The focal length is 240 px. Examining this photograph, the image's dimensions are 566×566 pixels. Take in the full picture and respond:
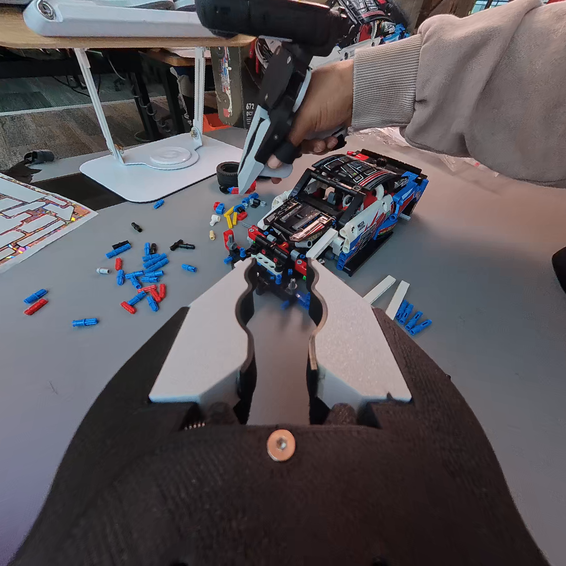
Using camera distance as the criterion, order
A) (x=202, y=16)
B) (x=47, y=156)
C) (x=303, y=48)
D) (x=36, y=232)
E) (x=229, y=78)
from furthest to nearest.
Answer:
(x=229, y=78) → (x=47, y=156) → (x=36, y=232) → (x=303, y=48) → (x=202, y=16)

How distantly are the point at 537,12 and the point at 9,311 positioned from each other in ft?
1.57

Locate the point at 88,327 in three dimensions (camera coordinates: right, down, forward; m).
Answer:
(-0.157, 0.036, 0.192)

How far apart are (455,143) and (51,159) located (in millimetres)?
549

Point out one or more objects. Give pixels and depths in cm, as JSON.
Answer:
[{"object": "sticker sheet", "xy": [29, 217], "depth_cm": 25.7}, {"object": "black tyre", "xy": [227, 171], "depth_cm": 35.9}, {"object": "beige sleeve", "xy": [474, 92], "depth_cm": 20.5}, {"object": "grey table", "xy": [459, 275], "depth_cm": 25.8}, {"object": "lego car", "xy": [333, 223], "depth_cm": 22.8}]

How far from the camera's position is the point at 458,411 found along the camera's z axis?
6.0 centimetres

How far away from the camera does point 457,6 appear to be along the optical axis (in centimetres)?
410.9

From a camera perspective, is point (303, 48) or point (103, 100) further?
point (103, 100)

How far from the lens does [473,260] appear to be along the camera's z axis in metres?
0.28

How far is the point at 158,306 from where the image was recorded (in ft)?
0.69

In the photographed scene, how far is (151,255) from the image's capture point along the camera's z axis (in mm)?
244

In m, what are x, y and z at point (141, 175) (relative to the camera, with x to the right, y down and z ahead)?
(-0.209, -0.158, 0.350)

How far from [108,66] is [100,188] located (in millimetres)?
1356

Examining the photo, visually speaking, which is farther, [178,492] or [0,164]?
[0,164]

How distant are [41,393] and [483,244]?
44.9 centimetres

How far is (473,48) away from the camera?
0.19 m

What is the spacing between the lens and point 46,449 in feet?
0.46

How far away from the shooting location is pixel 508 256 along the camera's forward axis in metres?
0.28
